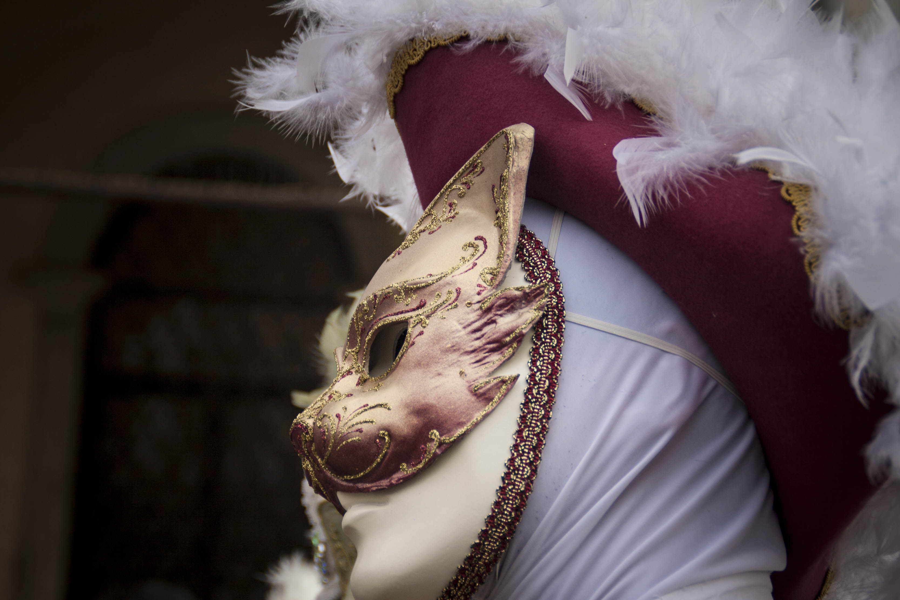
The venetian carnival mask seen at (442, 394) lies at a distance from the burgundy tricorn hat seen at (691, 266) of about 15.3 cm.
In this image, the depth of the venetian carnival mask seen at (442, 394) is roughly 65.3 cm.
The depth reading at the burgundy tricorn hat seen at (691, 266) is 63.9 cm.
